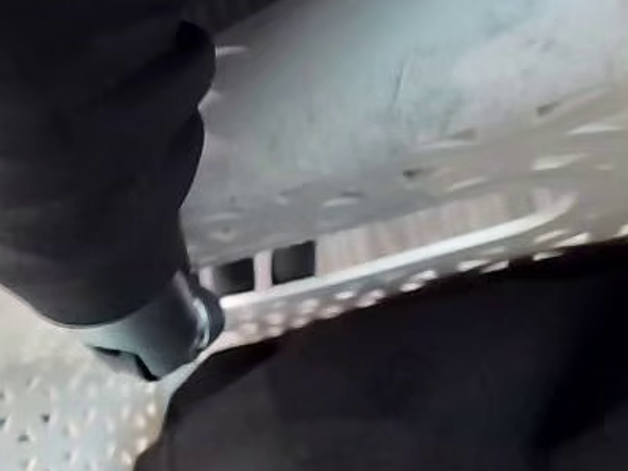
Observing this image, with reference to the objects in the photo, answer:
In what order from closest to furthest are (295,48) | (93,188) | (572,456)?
(93,188) < (295,48) < (572,456)

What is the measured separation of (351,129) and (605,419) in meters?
0.137

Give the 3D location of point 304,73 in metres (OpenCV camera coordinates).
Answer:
(-0.002, -0.026, 0.078)

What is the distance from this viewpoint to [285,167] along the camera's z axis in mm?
87

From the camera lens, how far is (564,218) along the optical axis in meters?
0.140

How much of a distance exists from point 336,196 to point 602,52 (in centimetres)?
4.8

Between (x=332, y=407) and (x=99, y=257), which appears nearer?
(x=99, y=257)

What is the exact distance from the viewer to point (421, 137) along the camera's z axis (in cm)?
8.4

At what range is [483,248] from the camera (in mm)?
152

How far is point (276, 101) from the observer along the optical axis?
0.264ft

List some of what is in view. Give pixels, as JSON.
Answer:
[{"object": "black garment", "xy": [507, 427]}]

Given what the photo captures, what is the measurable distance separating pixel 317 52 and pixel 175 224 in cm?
3.5

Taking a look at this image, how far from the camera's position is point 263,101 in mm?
81

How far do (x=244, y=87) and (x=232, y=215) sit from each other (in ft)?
0.088

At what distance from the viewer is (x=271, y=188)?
9.0cm

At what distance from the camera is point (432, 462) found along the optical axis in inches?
5.92

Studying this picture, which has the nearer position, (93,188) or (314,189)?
(93,188)

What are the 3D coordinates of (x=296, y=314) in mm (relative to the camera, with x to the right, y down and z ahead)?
(-7, 29, 174)
